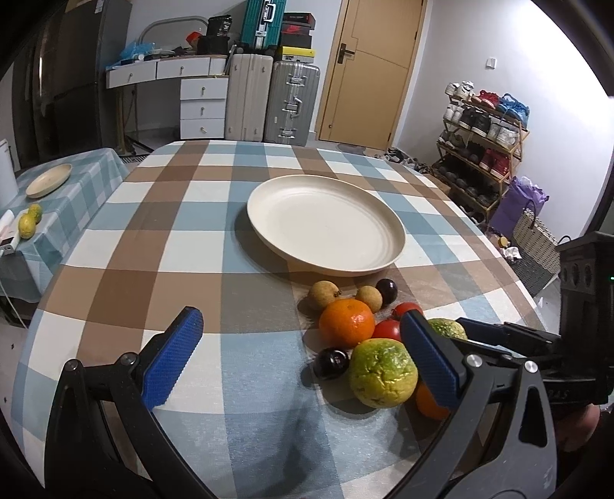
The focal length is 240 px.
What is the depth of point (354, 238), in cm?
32.5
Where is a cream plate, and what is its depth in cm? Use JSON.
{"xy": [327, 224], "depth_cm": 33.9}
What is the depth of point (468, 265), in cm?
33.5
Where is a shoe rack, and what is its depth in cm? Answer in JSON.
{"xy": [474, 203], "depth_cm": 146.0}
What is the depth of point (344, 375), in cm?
17.6
